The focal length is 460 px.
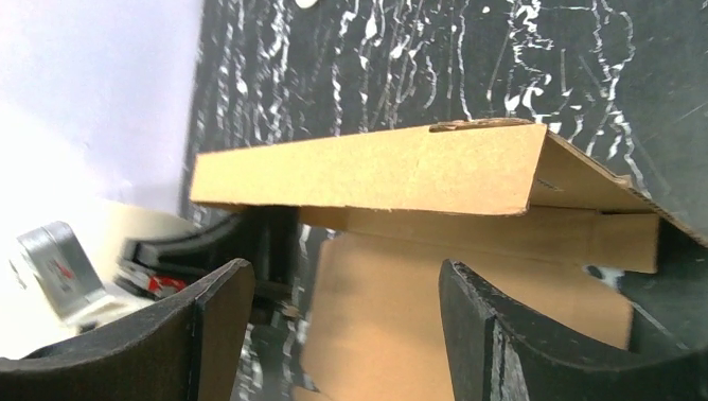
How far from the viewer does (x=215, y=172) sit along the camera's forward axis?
26.7 centimetres

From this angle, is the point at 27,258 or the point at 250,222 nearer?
the point at 27,258

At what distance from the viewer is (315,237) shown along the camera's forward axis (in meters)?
0.413

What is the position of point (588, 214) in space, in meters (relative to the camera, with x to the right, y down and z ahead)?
(0.119, 0.007, 0.228)

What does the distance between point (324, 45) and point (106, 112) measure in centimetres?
40.5

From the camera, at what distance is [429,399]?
11.14 inches

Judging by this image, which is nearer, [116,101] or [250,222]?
[250,222]

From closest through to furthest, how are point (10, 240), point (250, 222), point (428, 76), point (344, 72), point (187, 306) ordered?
1. point (187, 306)
2. point (10, 240)
3. point (250, 222)
4. point (428, 76)
5. point (344, 72)

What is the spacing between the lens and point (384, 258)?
33.9cm

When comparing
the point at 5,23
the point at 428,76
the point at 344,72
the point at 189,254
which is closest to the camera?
the point at 189,254

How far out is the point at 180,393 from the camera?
9.0cm

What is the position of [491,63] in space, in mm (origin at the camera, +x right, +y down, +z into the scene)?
(88, -88, 295)

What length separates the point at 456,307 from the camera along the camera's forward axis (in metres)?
0.121

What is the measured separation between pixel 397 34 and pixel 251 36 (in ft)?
0.934

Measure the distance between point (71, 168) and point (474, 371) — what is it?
2.277 ft

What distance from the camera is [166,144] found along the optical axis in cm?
73.2

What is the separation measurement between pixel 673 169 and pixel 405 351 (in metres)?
0.191

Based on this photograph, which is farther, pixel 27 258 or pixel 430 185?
pixel 27 258

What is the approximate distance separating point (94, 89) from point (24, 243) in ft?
1.765

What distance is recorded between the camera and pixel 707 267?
18.8cm

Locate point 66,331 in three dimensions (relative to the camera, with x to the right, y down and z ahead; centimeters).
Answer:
(-14.2, 6.5, 22.7)

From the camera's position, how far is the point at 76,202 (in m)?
0.645

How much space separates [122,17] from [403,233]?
62.4 centimetres
